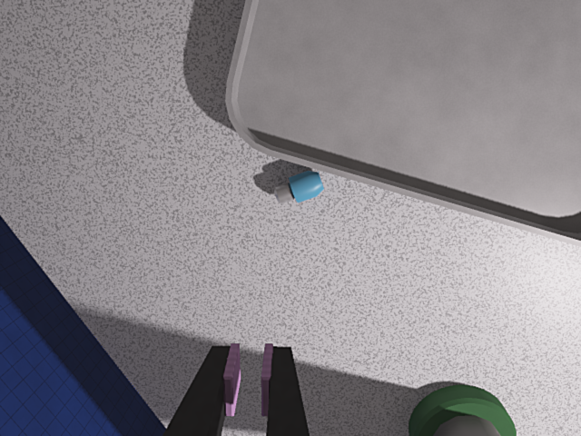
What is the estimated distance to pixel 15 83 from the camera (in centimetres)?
30.9

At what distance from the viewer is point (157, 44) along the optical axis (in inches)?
11.74

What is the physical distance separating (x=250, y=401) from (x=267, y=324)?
0.267ft

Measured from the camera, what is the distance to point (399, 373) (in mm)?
367

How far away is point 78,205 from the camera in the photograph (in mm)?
334

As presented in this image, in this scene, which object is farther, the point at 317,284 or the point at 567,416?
the point at 567,416

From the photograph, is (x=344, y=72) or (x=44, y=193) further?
(x=44, y=193)

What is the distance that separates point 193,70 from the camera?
0.991 ft

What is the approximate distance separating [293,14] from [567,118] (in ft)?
0.694

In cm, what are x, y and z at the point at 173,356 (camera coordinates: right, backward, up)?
(-10.5, -37.0, -12.5)

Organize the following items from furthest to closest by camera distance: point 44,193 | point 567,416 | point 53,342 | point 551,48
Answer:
point 53,342 > point 567,416 > point 44,193 > point 551,48

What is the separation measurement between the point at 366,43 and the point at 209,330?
26.4 centimetres

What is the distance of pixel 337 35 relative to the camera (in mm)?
289

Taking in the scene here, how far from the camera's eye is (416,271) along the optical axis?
1.113 ft

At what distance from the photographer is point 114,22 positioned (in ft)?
0.968

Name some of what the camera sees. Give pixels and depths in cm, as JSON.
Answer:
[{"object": "plug", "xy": [300, 187], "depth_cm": 30.2}]

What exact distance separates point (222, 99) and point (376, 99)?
11.3 cm

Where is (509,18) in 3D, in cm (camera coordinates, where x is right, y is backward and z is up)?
(15.1, -28.3, 13.7)
